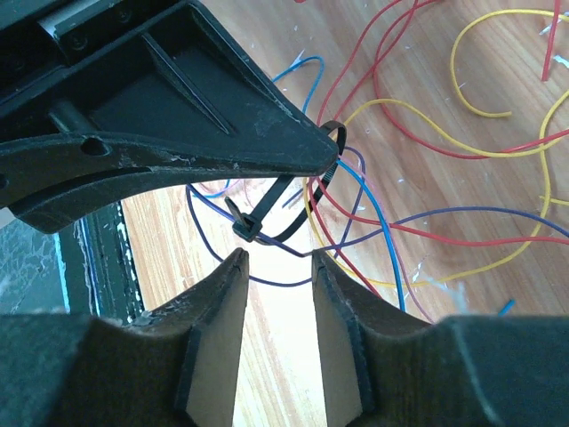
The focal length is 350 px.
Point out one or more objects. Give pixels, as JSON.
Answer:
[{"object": "wires", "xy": [415, 138]}]

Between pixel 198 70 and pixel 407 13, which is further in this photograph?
pixel 407 13

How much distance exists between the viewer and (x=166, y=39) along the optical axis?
0.125m

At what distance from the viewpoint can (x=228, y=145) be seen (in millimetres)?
119

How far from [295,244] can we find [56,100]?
0.555 ft

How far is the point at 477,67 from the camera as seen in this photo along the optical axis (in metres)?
0.195

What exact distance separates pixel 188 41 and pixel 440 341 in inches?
5.30

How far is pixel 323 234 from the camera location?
0.236 metres

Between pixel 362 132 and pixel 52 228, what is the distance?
0.180m

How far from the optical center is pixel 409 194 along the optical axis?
20.9cm

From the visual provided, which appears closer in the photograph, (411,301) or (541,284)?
(541,284)

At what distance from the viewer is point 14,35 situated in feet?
0.337

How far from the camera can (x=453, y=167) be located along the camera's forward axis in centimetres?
19.7

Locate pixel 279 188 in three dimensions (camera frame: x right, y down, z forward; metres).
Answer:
(-0.001, -0.009, 0.134)

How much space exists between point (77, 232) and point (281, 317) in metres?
0.280

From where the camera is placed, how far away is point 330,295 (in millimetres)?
97

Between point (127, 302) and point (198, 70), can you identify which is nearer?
point (198, 70)

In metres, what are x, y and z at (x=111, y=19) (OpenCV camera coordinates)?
(-0.055, -0.062, 0.111)
